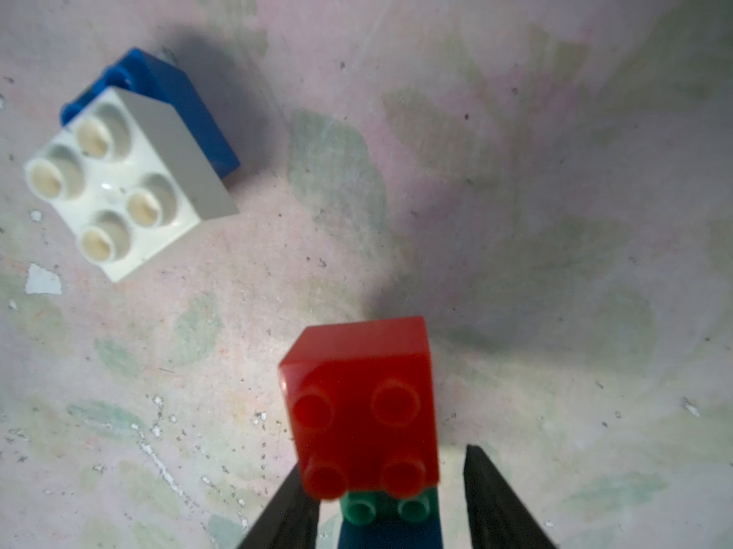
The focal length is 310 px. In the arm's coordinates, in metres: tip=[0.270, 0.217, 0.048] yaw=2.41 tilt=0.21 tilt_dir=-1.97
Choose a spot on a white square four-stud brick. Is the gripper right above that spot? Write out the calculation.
White square four-stud brick: at (117, 185)
Going straight down, the gripper lands at: (391, 385)
Gap right in the picture ≈ -0.065 m
Gap up in the picture ≈ 0.074 m
Picture right, in the arm's axes = (cos(yaw), sin(yaw)) = (cos(2.41), sin(2.41)) = (-0.744, 0.668)
Picture up, in the arm's axes = (-sin(yaw), cos(yaw)) = (-0.668, -0.744)
Move = gap right × picture right + gap up × picture up = -0.065 × (-0.744, 0.668) + 0.074 × (-0.668, -0.744) = (-0.001, -0.098) m
Target = tip + move = (0.270, 0.217) + (-0.001, -0.098) = (0.269, 0.119) m
Distance to move = √((-0.001)² + (-0.098)²) = 0.098 m
Lined up (within 0.02 m)? 0.098 ≥ 0.02, so no
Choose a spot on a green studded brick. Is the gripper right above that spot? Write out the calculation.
Green studded brick: at (388, 509)
Going straight down, the gripper lands at: (391, 385)
Gap right in the picture ≈ 0.001 m
Gap up in the picture ≈ -0.014 m
Picture right, in the arm's axes = (cos(yaw), sin(yaw)) = (cos(2.41), sin(2.41)) = (-0.744, 0.668)
Picture up, in the arm's axes = (-sin(yaw), cos(yaw)) = (-0.668, -0.744)
Move = gap right × picture right + gap up × picture up = 0.001 × (-0.744, 0.668) + (-0.014) × (-0.668, -0.744) = (0.009, 0.011) m
Target = tip + move = (0.270, 0.217) + (0.009, 0.011) = (0.279, 0.228) m
Distance to move = √(0.009² + 0.011²) = 0.014 m
Lined up (within 0.02 m)? 0.014 < 0.02, so yes
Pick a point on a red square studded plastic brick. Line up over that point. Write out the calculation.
Red square studded plastic brick: at (359, 408)
Going straight down, the gripper lands at: (391, 385)
Gap right in the picture ≈ -0.004 m
Gap up in the picture ≈ 0.033 m, after correcting for the viewing angle (in raw pixels, the point is below the landing spot)
Picture right, in the arm's axes = (cos(yaw), sin(yaw)) = (cos(2.41), sin(2.41)) = (-0.744, 0.668)
Picture up, in the arm's axes = (-sin(yaw), cos(yaw)) = (-0.668, -0.744)
Move = gap right × picture right + gap up × picture up = -0.004 × (-0.744, 0.668) + 0.033 × (-0.668, -0.744) = (-0.019, -0.027) m
Target = tip + move = (0.270, 0.217) + (-0.019, -0.027) = (0.251, 0.190) m
Distance to move = √((-0.019)² + (-0.027)²) = 0.033 m
Lined up to begin with (within 0.02 m)? 0.033 ≥ 0.02, so no
